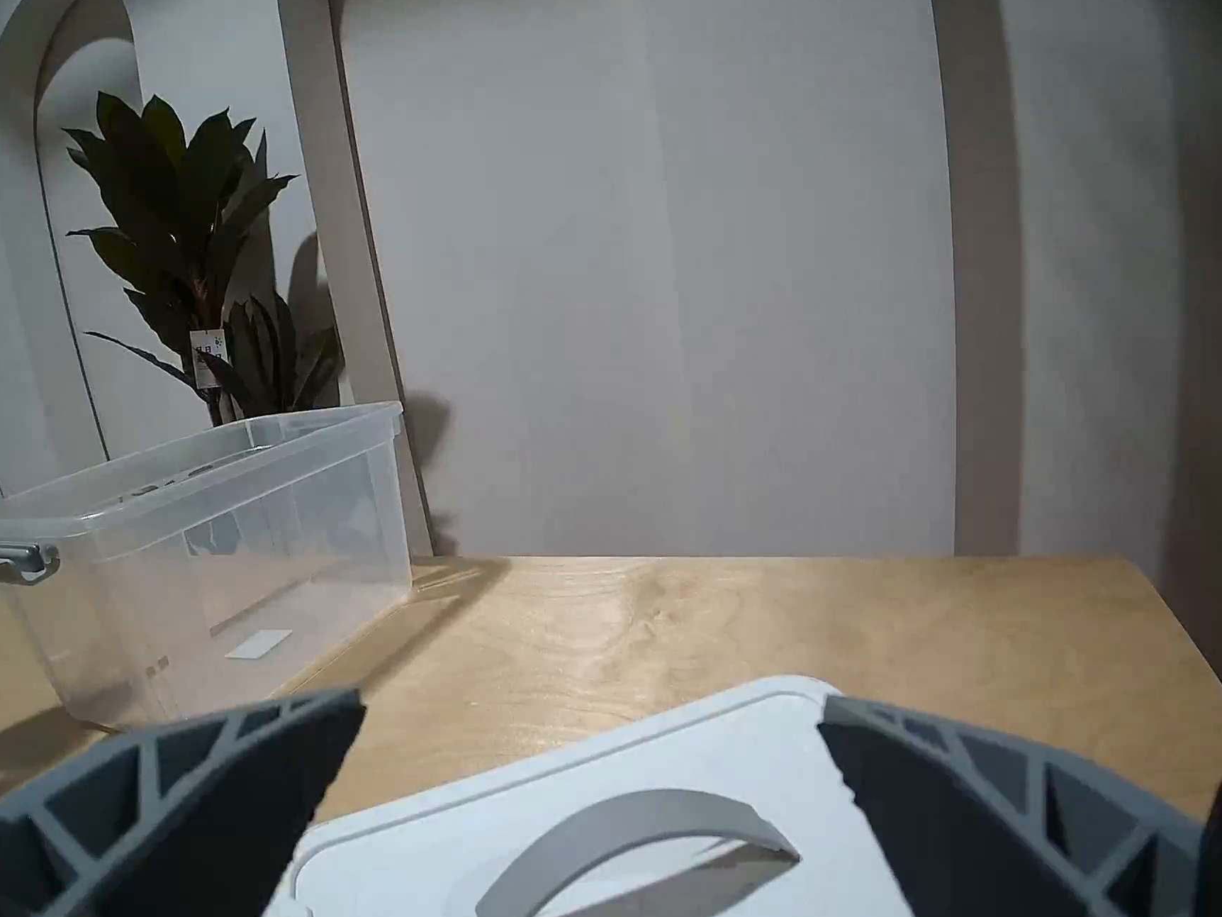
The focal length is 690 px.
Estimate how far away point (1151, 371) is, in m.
1.222
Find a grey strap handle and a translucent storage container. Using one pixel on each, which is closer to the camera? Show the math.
Grey strap handle: pixel (614, 827), depth: about 22.7 cm
Translucent storage container: pixel (179, 577), depth: about 37.5 cm
Compare the depths: 22.7 < 37.5
Answer: grey strap handle
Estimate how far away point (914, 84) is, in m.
1.064
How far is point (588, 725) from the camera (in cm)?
37.5
